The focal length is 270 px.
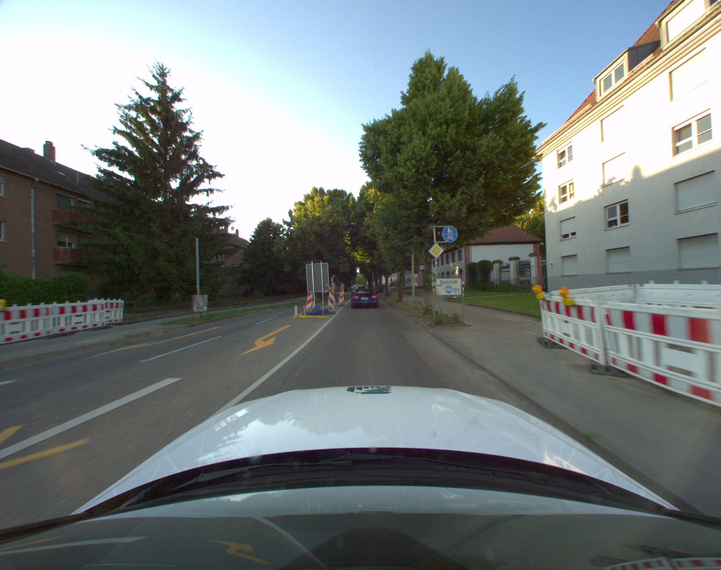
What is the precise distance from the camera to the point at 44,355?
645 cm

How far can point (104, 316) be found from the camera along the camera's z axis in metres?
11.0

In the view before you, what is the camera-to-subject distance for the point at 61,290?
1478cm

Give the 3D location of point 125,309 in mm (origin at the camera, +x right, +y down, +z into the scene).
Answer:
(-11516, 1230, 12954)

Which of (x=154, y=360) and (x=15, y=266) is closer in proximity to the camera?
(x=154, y=360)

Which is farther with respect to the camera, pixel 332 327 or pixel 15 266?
pixel 15 266

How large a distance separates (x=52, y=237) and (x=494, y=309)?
29369 millimetres

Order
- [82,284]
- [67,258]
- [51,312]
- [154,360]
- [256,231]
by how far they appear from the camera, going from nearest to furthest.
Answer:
[154,360] → [51,312] → [82,284] → [67,258] → [256,231]

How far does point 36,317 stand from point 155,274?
1086 centimetres

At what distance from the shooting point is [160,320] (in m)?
13.5

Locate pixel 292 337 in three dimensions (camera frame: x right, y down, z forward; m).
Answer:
(-2.24, 1.62, 8.26)

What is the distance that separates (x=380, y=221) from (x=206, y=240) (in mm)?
17783

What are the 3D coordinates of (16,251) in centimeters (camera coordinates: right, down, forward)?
(-2217, -202, 1715)

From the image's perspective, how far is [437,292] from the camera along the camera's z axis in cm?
935

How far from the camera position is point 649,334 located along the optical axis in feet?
11.2

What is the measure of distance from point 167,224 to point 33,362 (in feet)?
53.5

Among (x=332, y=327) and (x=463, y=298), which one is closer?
(x=332, y=327)

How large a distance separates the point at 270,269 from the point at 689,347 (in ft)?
144

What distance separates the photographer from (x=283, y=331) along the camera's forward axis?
370 inches

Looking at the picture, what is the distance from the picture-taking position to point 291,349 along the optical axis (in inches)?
260

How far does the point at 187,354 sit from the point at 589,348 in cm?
801

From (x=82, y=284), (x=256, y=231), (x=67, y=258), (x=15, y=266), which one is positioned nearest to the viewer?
(x=82, y=284)

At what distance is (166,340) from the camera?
26.8ft
